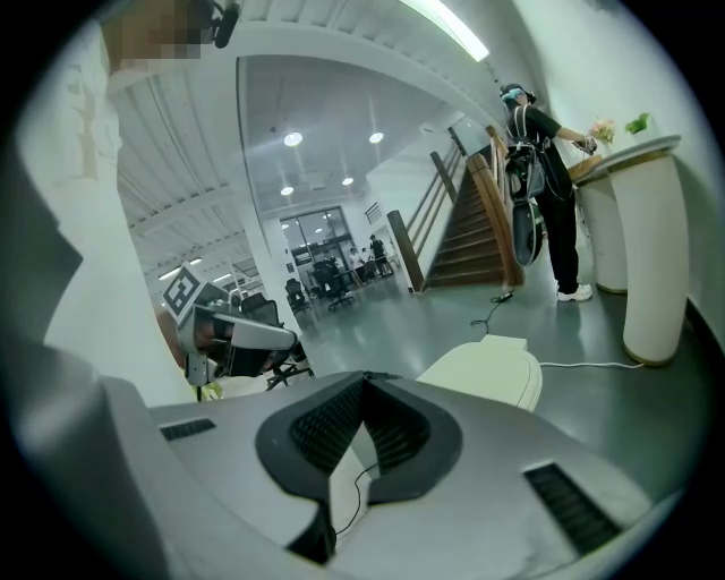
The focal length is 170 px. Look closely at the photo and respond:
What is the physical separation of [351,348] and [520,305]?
152.1 centimetres

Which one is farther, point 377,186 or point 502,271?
point 377,186

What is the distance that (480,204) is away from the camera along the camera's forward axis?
2.615m

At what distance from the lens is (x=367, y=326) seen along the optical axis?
202.1cm

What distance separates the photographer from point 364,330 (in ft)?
6.411

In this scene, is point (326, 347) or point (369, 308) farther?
point (369, 308)

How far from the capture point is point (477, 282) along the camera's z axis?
1896 millimetres

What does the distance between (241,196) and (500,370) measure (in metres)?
3.508

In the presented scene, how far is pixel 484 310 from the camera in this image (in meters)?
1.252

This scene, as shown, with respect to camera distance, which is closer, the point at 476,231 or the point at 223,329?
the point at 223,329

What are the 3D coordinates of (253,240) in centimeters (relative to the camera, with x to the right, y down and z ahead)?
(-180.4, -74.0, 252.2)

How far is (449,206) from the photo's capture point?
3.360 metres

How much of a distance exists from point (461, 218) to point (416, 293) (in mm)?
1828

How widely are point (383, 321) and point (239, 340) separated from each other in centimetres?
192.8

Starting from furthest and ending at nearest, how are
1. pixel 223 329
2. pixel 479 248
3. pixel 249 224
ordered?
pixel 249 224, pixel 479 248, pixel 223 329

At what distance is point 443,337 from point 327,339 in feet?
4.611

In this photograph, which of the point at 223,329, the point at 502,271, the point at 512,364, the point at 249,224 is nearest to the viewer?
the point at 223,329

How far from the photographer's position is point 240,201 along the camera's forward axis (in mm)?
2391

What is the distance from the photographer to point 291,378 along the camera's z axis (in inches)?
75.88

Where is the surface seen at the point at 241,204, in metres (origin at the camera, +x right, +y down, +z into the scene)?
(-2.052, -1.385, 2.419)

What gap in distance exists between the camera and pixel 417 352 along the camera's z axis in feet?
3.729

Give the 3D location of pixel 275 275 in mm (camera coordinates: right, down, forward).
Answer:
(-1409, -153, 2634)

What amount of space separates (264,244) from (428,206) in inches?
120.14
